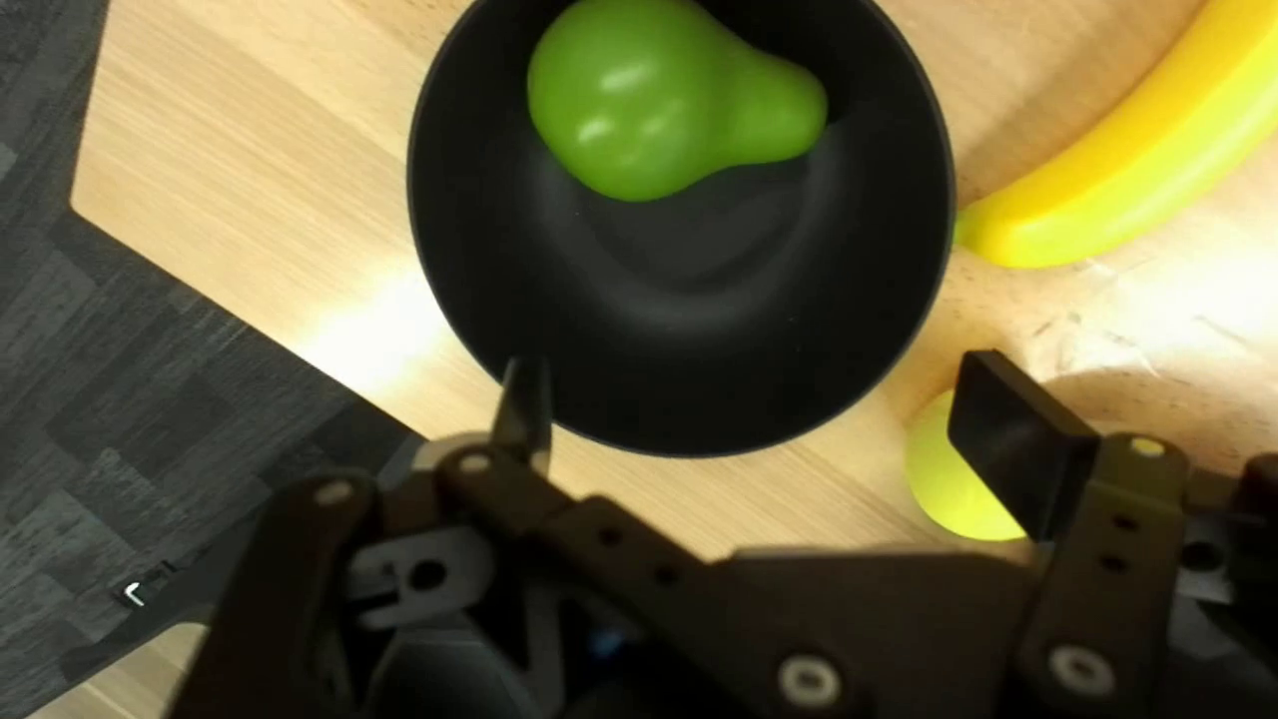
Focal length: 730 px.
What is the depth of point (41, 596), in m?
2.057
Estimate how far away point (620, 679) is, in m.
0.076
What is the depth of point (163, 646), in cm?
81.3
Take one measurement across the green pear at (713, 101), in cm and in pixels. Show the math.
Actual span ≈ 9.3 cm
Opposite edges: (527, 101), (827, 101)
Span in pixels = 827 - 527 = 300 px
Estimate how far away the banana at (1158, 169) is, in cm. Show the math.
Actual span ≈ 3.7 cm
Opposite edges: (1110, 112), (1188, 205)
Span in pixels = sqrt((1188 - 1110)^2 + (205 - 112)^2) = 121 px
Distance from the camera = focal length * actual span / span in pixels = 730 * 3.7 / 121 = 22.3 cm
